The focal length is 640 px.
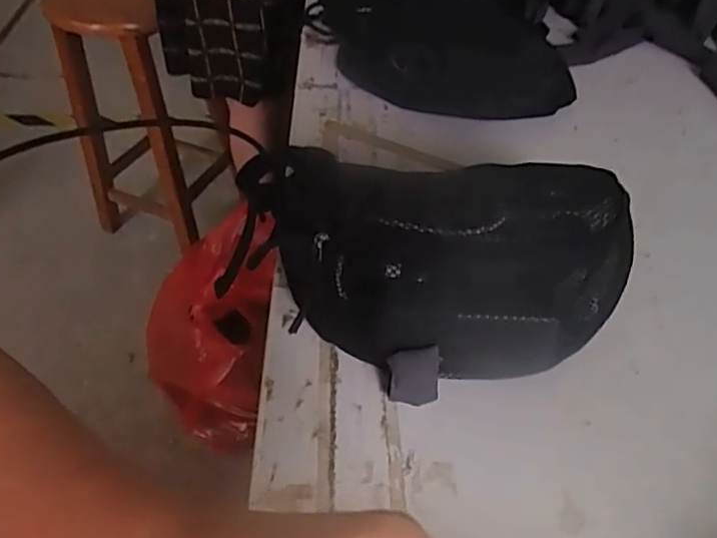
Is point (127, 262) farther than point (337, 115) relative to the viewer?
Yes

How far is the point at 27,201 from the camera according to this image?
1.901 meters

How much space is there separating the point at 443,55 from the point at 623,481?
1.649 feet

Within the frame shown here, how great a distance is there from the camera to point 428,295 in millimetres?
431

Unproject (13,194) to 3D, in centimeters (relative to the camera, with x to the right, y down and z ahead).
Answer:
(-98.5, -21.3, 189.9)

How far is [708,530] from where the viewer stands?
0.386 m

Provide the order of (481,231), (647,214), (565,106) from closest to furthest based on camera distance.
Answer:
(481,231)
(647,214)
(565,106)

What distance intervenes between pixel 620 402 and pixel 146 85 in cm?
127.8

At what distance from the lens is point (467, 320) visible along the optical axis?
1.417 ft

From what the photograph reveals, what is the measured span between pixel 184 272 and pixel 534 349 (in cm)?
109.6

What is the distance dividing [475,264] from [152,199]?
1426mm

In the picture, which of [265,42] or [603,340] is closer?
[603,340]

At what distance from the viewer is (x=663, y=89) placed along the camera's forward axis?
735mm

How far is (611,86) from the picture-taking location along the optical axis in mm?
747

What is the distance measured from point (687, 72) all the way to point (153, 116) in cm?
114.9

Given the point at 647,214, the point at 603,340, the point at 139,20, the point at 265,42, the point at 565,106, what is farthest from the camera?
the point at 139,20

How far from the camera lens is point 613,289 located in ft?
1.457

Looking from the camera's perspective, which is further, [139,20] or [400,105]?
[139,20]

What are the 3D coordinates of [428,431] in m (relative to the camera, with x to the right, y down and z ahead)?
(0.048, 0.111, 0.434)

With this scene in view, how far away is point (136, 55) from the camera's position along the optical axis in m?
1.377

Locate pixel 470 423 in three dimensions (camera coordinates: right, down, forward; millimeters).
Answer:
(78, 107, 438)

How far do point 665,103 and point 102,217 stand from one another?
58.71 inches

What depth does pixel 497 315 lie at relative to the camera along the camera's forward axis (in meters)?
0.429
